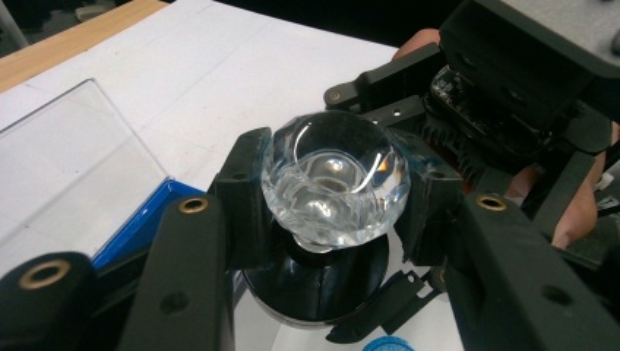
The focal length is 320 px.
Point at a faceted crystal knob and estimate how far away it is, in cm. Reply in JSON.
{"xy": [334, 176], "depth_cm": 9.1}
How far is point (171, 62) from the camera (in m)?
0.372
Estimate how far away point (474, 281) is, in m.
0.073
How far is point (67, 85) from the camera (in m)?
0.328
